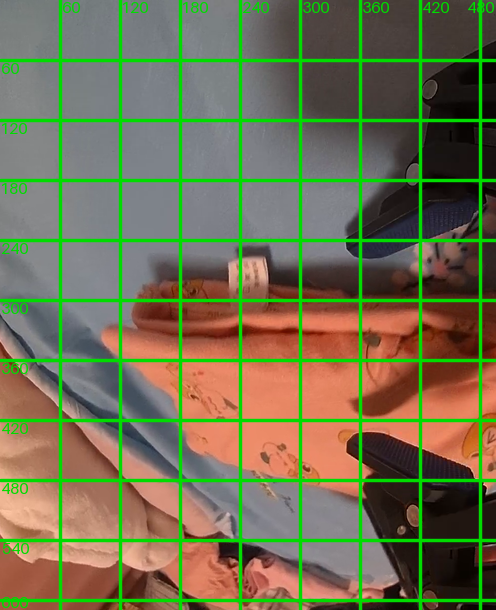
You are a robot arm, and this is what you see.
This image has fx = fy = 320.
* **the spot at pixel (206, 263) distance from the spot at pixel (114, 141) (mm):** 84
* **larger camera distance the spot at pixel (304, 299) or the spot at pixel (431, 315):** spot at pixel (304, 299)
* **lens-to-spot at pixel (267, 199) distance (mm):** 125
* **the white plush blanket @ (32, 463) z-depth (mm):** 268
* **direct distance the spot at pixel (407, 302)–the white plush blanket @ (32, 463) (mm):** 394
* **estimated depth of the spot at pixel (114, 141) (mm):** 138
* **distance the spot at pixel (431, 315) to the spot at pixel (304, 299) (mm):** 54
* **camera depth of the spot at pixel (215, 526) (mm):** 494
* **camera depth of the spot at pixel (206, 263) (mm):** 163
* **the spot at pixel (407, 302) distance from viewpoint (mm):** 103
